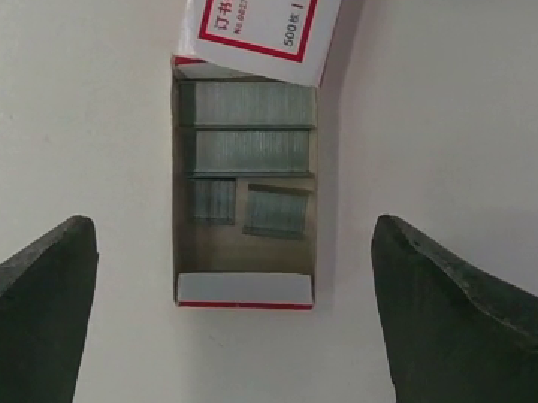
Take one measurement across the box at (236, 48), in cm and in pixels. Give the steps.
True span ≈ 3.6 cm
Edges: (181, 40), (324, 62)
Span in the image = √((324 − 181)² + (62 − 40)²) = 145 px
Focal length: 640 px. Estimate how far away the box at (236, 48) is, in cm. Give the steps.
Distance = focal length × true span ÷ span in the image = 640 × 3.6 ÷ 145 = 15.9 cm
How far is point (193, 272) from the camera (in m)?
0.174
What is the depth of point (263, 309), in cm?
18.3
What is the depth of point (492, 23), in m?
0.173
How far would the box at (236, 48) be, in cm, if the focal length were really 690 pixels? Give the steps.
Distance = focal length × true span ÷ span in the image = 690 × 3.6 ÷ 145 = 17.1 cm
